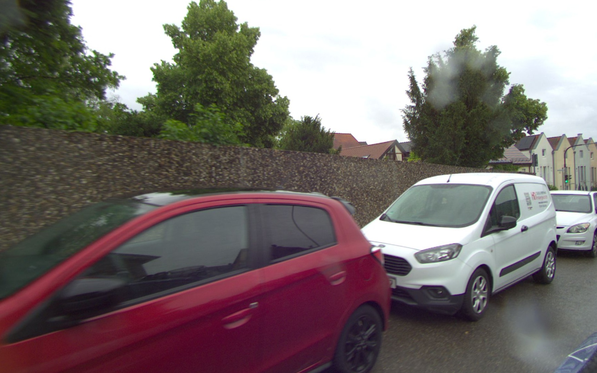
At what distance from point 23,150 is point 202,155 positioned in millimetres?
2485

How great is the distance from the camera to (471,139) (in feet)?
50.2

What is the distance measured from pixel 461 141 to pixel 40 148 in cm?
1563

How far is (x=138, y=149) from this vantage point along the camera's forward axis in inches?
216

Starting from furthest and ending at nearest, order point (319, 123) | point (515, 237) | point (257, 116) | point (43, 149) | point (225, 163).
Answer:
point (319, 123)
point (257, 116)
point (225, 163)
point (43, 149)
point (515, 237)

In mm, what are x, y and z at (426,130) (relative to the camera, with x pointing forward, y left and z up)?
(16384, -6168, 2614)

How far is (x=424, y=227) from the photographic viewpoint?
425 cm

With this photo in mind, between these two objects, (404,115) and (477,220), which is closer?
(477,220)

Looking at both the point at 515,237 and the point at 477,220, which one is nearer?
the point at 477,220

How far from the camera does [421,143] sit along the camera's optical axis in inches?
654

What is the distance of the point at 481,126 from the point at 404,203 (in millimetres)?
12091

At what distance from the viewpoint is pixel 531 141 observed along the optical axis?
5512 cm

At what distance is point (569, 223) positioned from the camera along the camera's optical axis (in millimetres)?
7452

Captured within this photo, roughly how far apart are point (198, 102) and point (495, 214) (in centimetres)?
521

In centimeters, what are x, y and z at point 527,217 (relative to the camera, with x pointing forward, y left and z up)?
(484, -329, -42)

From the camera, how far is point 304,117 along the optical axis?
31.7m

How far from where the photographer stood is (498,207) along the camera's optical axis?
4.34m

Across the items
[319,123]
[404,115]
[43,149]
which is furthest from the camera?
[319,123]

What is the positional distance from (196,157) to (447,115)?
12.7 metres

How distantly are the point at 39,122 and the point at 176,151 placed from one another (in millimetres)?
2073

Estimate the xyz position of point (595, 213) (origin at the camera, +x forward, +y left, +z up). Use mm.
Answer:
(7810, -6872, -594)

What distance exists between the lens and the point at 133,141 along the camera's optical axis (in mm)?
5438

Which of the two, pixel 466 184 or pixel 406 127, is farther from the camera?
pixel 406 127
